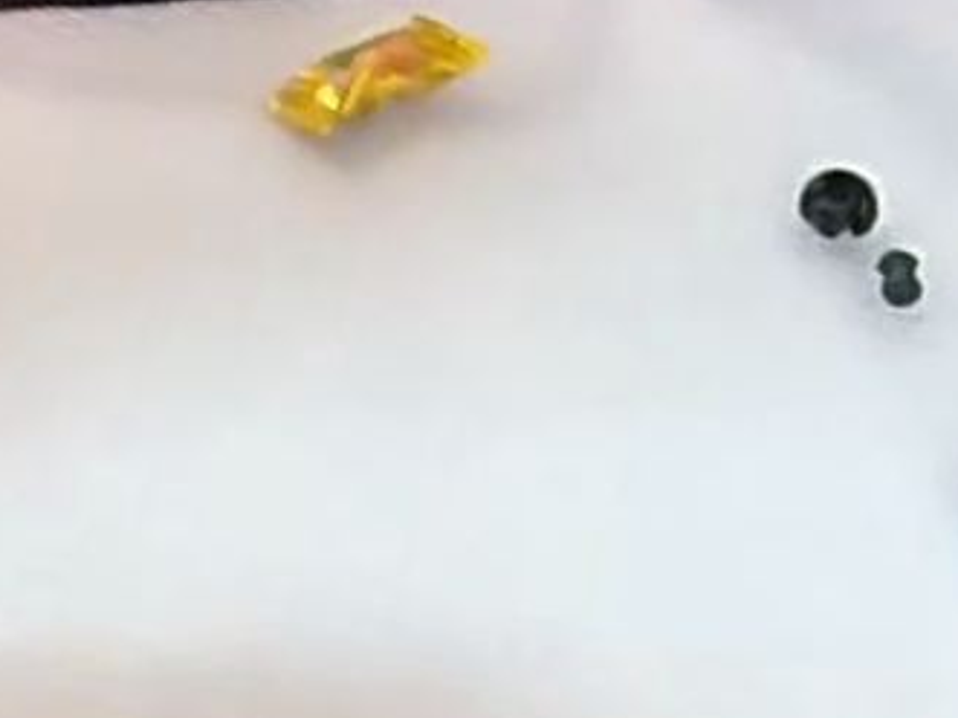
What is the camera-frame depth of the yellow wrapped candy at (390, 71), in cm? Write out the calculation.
Edge pixels: (274, 120), (471, 35)
Physical span across the line of sight ~ 5.1 cm
Apparent span = sqrt((471 - 274)**2 + (120 - 35)**2) = 215 px
Focal length ~ 2080 px
Distance = focal length * physical span / apparent span = 2080 * 5.1 / 215 = 49.3 cm
